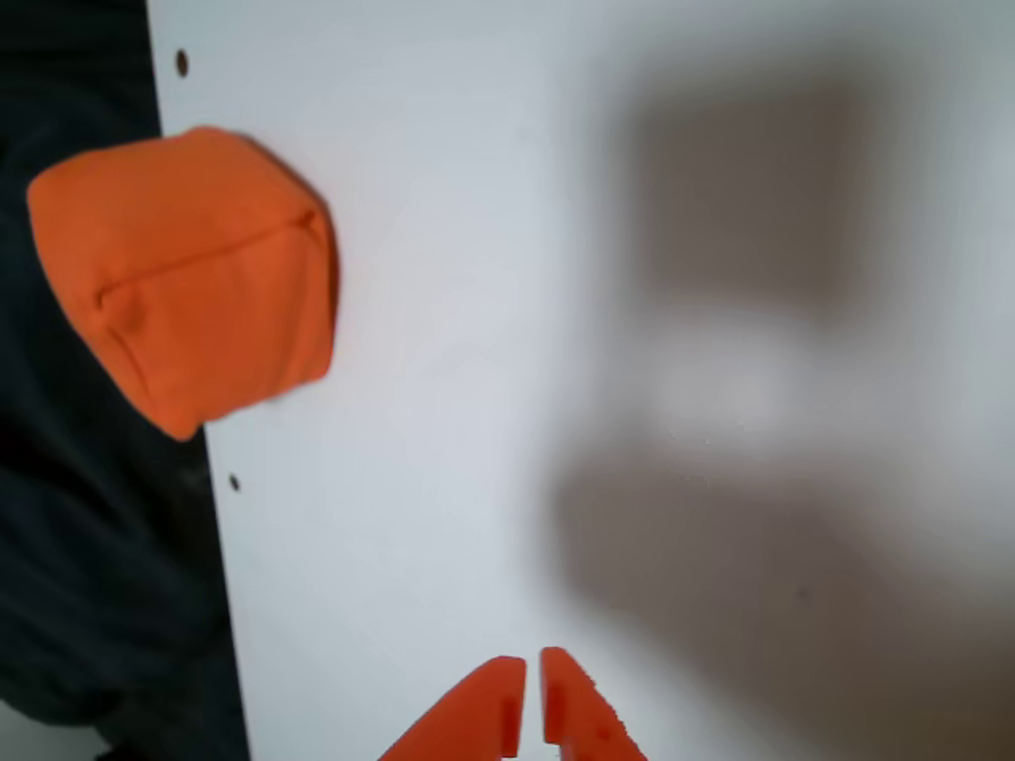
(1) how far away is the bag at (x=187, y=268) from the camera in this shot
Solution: 12.5 centimeters.
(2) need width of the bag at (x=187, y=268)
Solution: 6.5 centimeters.
